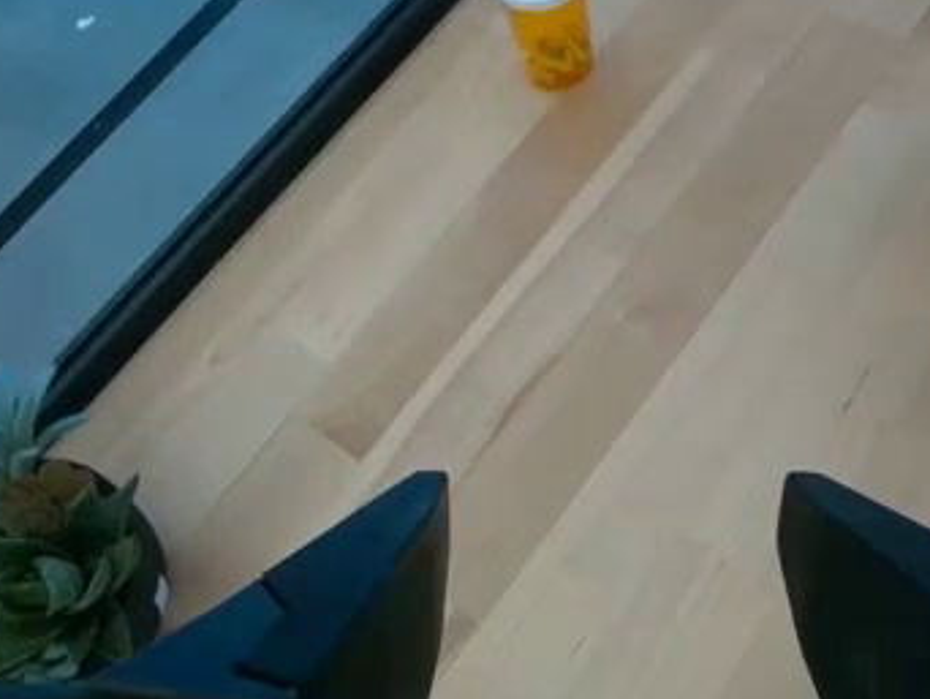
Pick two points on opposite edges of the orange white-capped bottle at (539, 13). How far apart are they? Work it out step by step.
True size ≈ 3.9 cm
Endpoints: (510, 17), (586, 9)
Apparent size = √((586 − 510)² + (17 − 9)²) = 76 px
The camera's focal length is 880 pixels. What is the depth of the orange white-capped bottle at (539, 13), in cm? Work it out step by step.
Depth = focal length × true size ÷ apparent size = 880 × 3.9 ÷ 76 = 45.2 cm
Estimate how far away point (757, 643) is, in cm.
35.1
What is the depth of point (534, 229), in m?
0.45
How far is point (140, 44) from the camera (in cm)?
193.3
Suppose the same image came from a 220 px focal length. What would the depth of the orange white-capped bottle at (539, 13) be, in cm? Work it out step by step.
Depth = focal length × true size ÷ apparent size = 220 × 3.9 ÷ 76 = 11.3 cm
